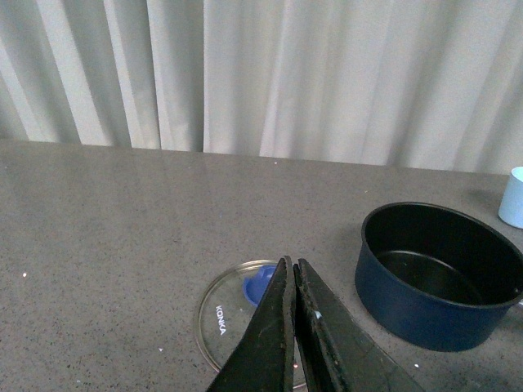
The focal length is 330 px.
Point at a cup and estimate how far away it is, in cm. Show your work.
Pixel: (511, 208)
Endpoints: (510, 174), (510, 224)
Apparent span = 224 - 174 = 50 px
Actual span ≈ 8.3 cm
Distance from the camera = focal length × actual span / apparent span = 330 × 8.3 / 50 = 54.8 cm
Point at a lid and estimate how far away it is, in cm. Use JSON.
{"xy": [224, 314], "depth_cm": 37.1}
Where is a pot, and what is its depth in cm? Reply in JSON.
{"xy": [440, 277], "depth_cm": 42.8}
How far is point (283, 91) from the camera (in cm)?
64.4
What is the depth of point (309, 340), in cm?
7.8
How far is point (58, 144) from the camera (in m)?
0.787
